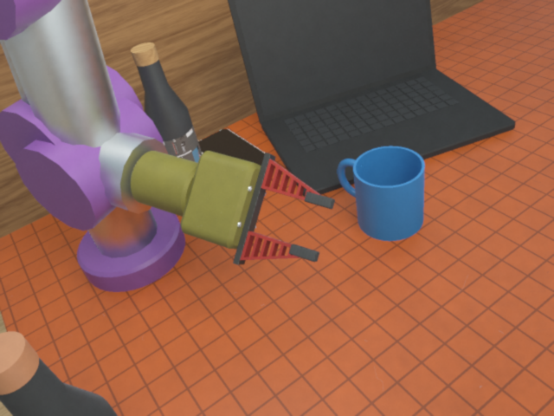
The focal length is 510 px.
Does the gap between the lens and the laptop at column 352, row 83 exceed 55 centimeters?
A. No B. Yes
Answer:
B
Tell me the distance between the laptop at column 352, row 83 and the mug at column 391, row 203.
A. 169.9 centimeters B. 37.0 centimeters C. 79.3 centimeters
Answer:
B
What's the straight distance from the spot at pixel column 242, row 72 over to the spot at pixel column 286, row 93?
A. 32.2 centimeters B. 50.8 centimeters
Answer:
A
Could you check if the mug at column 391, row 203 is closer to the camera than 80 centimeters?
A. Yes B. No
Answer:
A
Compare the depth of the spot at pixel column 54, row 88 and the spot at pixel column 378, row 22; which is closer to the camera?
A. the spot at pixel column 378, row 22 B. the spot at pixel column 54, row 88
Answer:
B
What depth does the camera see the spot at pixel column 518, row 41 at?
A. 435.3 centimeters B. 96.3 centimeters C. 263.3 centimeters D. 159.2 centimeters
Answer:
B
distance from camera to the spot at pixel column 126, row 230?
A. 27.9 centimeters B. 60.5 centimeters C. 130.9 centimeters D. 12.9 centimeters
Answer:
B
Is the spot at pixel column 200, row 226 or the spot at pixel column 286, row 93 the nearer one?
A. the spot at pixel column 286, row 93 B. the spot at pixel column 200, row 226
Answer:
B
